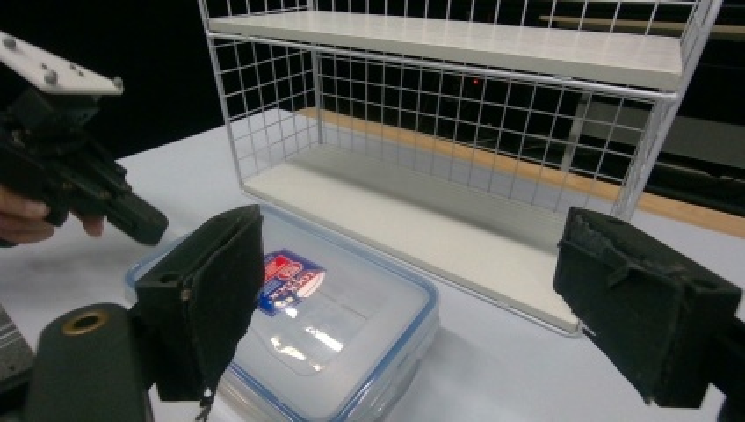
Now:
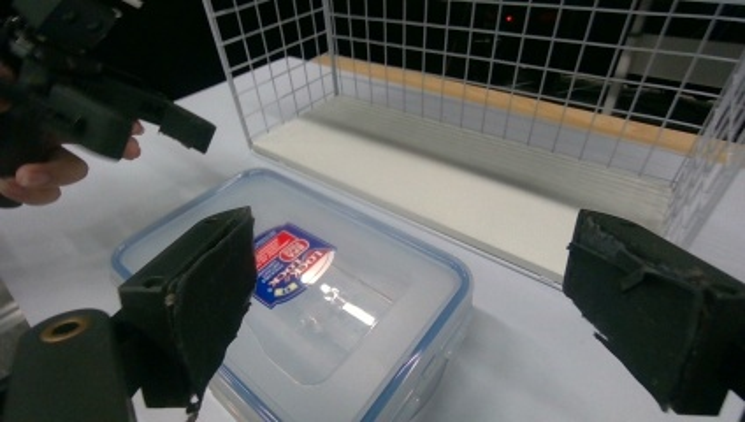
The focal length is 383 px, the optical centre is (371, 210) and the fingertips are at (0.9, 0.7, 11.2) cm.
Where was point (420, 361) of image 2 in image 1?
[396, 357]
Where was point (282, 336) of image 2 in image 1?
[281, 338]
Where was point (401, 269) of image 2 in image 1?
[380, 287]
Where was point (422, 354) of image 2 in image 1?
[398, 352]
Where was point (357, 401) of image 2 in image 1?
[345, 388]
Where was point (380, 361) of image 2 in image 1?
[363, 357]
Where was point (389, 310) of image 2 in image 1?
[370, 318]
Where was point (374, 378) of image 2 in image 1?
[359, 370]
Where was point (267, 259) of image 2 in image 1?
[267, 278]
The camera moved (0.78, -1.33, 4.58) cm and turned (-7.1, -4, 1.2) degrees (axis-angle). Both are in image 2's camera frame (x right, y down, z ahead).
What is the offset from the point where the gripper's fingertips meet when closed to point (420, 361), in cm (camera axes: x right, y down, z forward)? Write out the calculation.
Match in image 1: (396, 357)
Lens distortion: small
Corrected for the turn = (396, 357) rotated by (7.1, 4, -1.2) degrees = (424, 305)
Disparity in y = 305 - 361 = -56 px
Pixels from centre = 305 - 210 = 95 px
Depth = (focal length * move down - pixels from centre * move ahead) / disparity = (383 * (-1.33) - 95 * 4.58) / (-56) = (-509.39 - 435.1) / (-56) = -944.49 / (-56) = 16.9 cm
Right of the camera = (x - centre x) * depth / focal length = (420 - 371) * 16.9 / 383 = 2.2 cm
Down from the camera = (y - centre y) * depth / focal length = (361 - 210) * 16.9 / 383 = 6.7 cm
From the fingertips = (right, down, depth) - fingertips = (2.2, 6.7, 16.9) - (0.9, 0.7, 11.2) = (1.3, 6.0, 5.7) cm
Between the fingers? no
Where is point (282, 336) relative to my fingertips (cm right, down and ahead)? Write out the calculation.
Match in image 1: (281, 338)
Lens distortion: small
Corrected for the turn = (281, 338) rotated by (7.1, 4, -1.2) degrees = (313, 287)
Disparity in y = 287 - 336 = -49 px
Pixels from centre = 287 - 210 = 77 px
Depth = (focal length * move down - pixels from centre * move ahead) / disparity = (383 * (-1.33) - 77 * 4.58) / (-49) = (-509.39 - 352.66) / (-49) = -862.05 / (-49) = 17.6 cm
Right of the camera = (x - centre x) * depth / focal length = (282 - 371) * 17.6 / 383 = -4.1 cm
Down from the camera = (y - centre y) * depth / focal length = (336 - 210) * 17.6 / 383 = 5.8 cm
From the fingertips = (right, down, depth) - fingertips = (-4.1, 5.8, 17.6) - (0.9, 0.7, 11.2) = (-5.0, 5.1, 6.4) cm
Between the fingers? no
